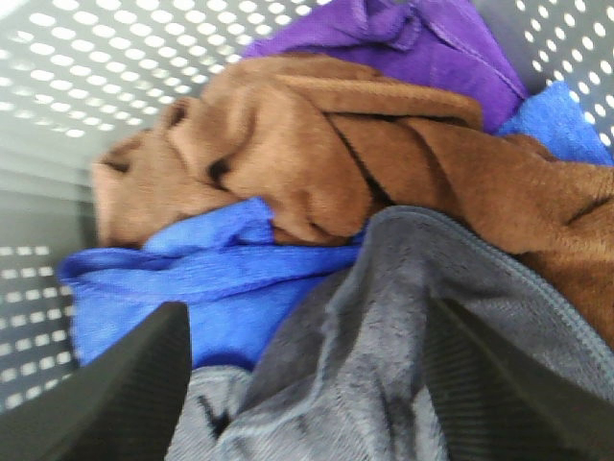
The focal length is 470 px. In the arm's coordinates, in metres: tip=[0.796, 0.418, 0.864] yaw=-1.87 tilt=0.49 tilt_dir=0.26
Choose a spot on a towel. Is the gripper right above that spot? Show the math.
Towel: pixel (413, 279)
Spot straight below the gripper: (322, 319)
Offset right in the image ≈ 0.024 m
Offset up in the image ≈ 0.007 m
Image right, in the arm's axes = (cos(yaw), sin(yaw)) = (cos(-1.87), sin(-1.87)) = (-0.295, -0.956)
Image up, in the arm's axes = (-sin(yaw), cos(yaw)) = (0.956, -0.295)
Move = offset right × image right + offset up × image up = 0.024 × (-0.295, -0.956) + 0.007 × (0.956, -0.295) = (0.000, -0.025) m
New position = tip + move = (0.796, 0.418) + (0.000, -0.025) = (0.796, 0.393) m
Length of the move = √(0.000² + (-0.025)²) = 0.025 m
Lined up (within 0.02 m)? 0.025 ≥ 0.02, so no
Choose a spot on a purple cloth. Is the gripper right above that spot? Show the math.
Purple cloth: pixel (432, 49)
Spot straight below the gripper: (322, 319)
Offset right in the image ≈ 0.031 m
Offset up in the image ≈ 0.114 m
Image right, in the arm's axes = (cos(yaw), sin(yaw)) = (cos(-1.87), sin(-1.87)) = (-0.295, -0.956)
Image up, in the arm's axes = (-sin(yaw), cos(yaw)) = (0.956, -0.295)
Move = offset right × image right + offset up × image up = 0.031 × (-0.295, -0.956) + 0.114 × (0.956, -0.295) = (0.100, -0.063) m
New position = tip + move = (0.796, 0.418) + (0.100, -0.063) = (0.896, 0.355) m
Length of the move = √(0.100² + (-0.063)²) = 0.118 m
Lined up (within 0.02 m)? 0.118 ≥ 0.02, so no
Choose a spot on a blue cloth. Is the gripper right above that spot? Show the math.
Blue cloth: pixel (193, 279)
Spot straight below the gripper: (322, 319)
Offset right in the image ≈ -0.062 m
Offset up in the image ≈ 0.006 m
Image right, in the arm's axes = (cos(yaw), sin(yaw)) = (cos(-1.87), sin(-1.87)) = (-0.295, -0.956)
Image up, in the arm's axes = (-sin(yaw), cos(yaw)) = (0.956, -0.295)
Move = offset right × image right + offset up × image up = -0.062 × (-0.295, -0.956) + 0.006 × (0.956, -0.295) = (0.024, 0.058) m
New position = tip + move = (0.796, 0.418) + (0.024, 0.058) = (0.820, 0.476) m
Length of the move = √(0.024² + 0.058²) = 0.063 m
Lined up (within 0.02 m)? 0.063 ≥ 0.02, so no
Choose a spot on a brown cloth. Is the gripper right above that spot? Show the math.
Brown cloth: pixel (317, 155)
Spot straight below the gripper: (322, 319)
Offset right in the image ≈ -0.012 m
Offset up in the image ≈ 0.056 m
Image right, in the arm's axes = (cos(yaw), sin(yaw)) = (cos(-1.87), sin(-1.87)) = (-0.295, -0.956)
Image up, in the arm's axes = (-sin(yaw), cos(yaw)) = (0.956, -0.295)
Move = offset right × image right + offset up × image up = -0.012 × (-0.295, -0.956) + 0.056 × (0.956, -0.295) = (0.057, -0.005) m
New position = tip + move = (0.796, 0.418) + (0.057, -0.005) = (0.853, 0.413) m
Length of the move = √(0.057² + (-0.005)²) = 0.057 m
Lined up (within 0.02 m)? 0.057 ≥ 0.02, so no
